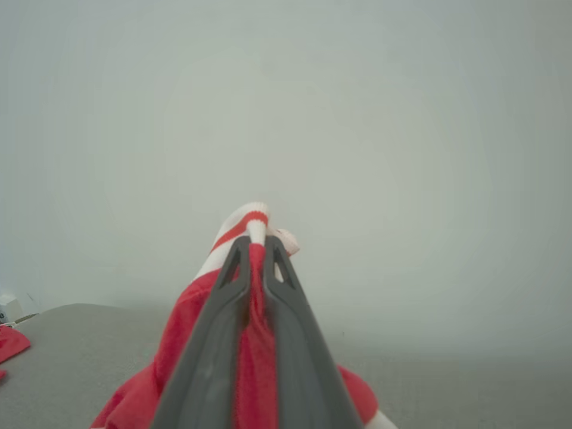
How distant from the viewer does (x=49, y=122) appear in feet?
1.77

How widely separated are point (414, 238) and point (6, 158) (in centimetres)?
84.0

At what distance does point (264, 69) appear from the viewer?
42.3cm

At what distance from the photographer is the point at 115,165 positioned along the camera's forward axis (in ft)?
1.75

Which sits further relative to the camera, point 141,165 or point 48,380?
point 141,165

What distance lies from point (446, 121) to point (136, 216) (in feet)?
1.78

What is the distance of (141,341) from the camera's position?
0.36 metres

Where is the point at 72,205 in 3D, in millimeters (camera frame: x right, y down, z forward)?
(-454, -20, 588)

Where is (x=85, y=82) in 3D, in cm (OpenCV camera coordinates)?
(-36.1, -23.9, 49.6)

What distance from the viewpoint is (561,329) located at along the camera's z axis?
43.2cm

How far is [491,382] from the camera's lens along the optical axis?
1.083ft

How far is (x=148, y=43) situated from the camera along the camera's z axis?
0.45 m

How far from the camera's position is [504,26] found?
1.144 feet

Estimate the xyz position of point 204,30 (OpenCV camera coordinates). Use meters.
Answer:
(-0.123, -0.278, 0.426)

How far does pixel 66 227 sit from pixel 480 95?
788mm

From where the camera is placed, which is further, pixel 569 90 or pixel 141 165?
pixel 141 165

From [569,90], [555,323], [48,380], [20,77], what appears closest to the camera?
[48,380]

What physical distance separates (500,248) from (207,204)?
452 mm

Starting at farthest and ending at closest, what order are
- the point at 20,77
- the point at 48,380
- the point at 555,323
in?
the point at 20,77 → the point at 555,323 → the point at 48,380

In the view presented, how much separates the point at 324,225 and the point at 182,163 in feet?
0.87

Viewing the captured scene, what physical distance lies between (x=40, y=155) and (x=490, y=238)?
826 millimetres

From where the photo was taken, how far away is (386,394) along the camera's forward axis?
1.012ft
